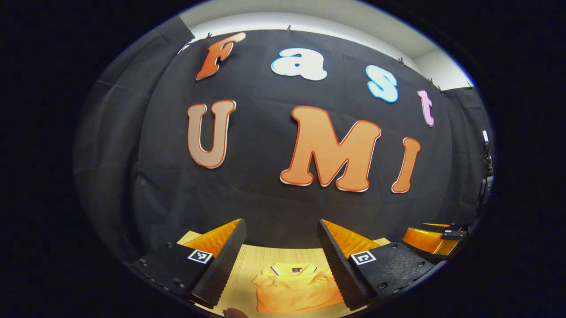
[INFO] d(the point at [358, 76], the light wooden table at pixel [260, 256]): 1.03 meters
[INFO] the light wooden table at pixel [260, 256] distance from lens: 0.50 meters
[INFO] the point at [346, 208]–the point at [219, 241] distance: 0.57 meters
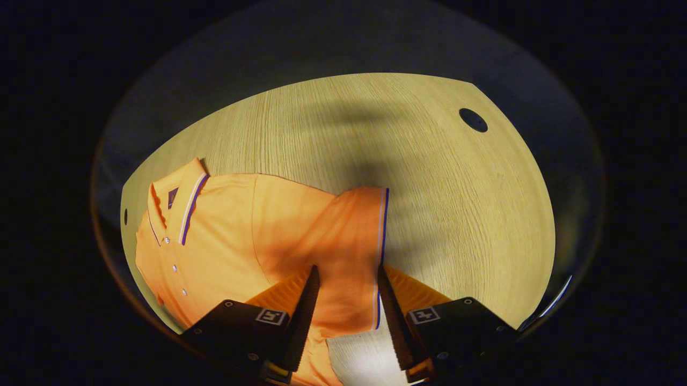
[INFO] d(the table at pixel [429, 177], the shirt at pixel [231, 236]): 0.21 meters
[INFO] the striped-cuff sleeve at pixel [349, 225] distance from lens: 0.14 meters
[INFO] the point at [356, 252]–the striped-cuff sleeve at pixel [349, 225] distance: 0.03 meters
